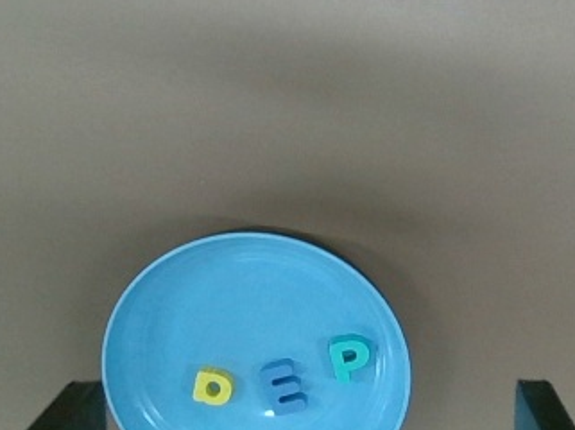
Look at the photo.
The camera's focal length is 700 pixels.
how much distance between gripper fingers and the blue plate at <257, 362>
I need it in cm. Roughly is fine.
My estimate: 32 centimeters.

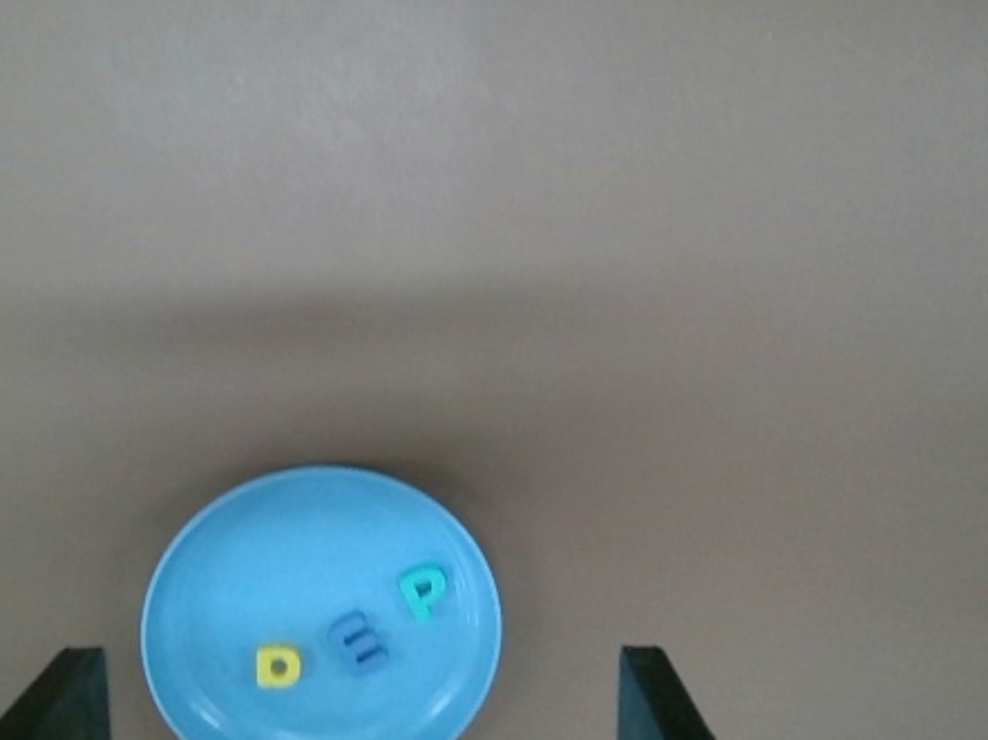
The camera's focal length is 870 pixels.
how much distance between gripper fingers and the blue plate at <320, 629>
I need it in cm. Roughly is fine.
My estimate: 35 centimeters.

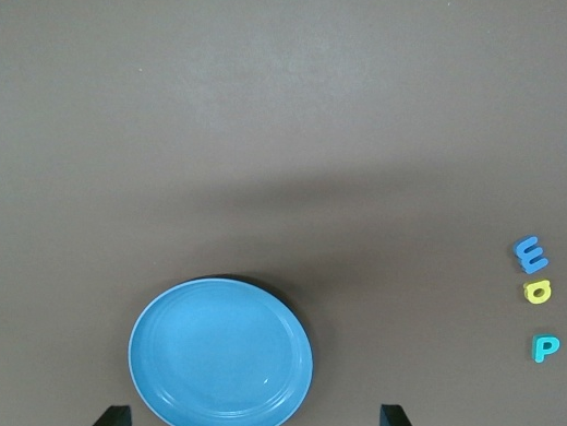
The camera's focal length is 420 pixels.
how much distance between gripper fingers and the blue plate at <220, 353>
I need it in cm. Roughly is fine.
My estimate: 32 centimeters.

